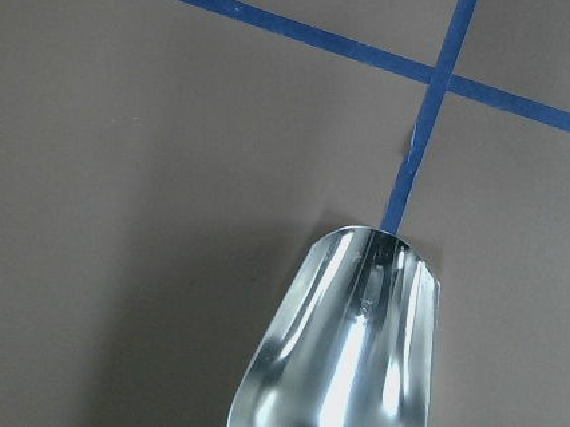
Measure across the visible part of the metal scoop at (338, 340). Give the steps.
Actual span ~ 8.7 cm
Edge pixels: (265, 334), (431, 348)
Span in pixels = sqrt((431 - 265)**2 + (348 - 334)**2) = 167 px
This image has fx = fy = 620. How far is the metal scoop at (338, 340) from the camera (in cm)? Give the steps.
Distance = focal length * actual span / span in pixels = 620 * 8.7 / 167 = 32.3 cm
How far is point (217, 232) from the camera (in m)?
0.340
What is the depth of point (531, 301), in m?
0.340
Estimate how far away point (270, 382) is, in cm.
31.0
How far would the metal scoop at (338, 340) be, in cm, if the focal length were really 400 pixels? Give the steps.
Distance = focal length * actual span / span in pixels = 400 * 8.7 / 167 = 20.8 cm
